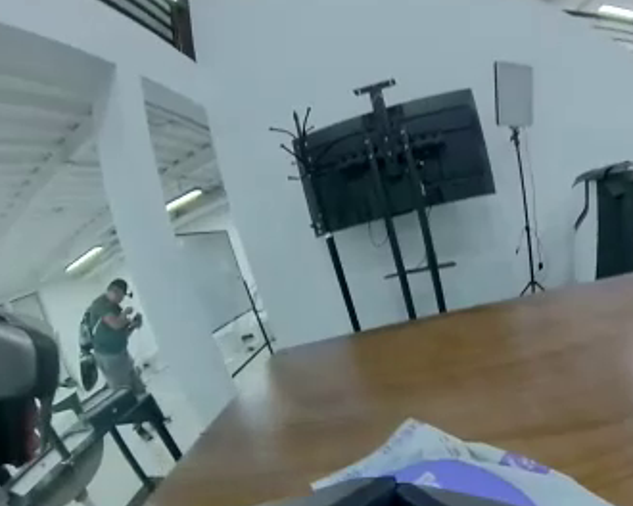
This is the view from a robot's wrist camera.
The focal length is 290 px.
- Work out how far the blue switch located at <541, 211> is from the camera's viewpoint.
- not visible
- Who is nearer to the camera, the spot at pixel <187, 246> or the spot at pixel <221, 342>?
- the spot at pixel <187, 246>
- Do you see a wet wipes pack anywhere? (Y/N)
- Y
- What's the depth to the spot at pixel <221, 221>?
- approximately 4.82 m
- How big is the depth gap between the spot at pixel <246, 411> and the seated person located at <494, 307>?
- not in frame
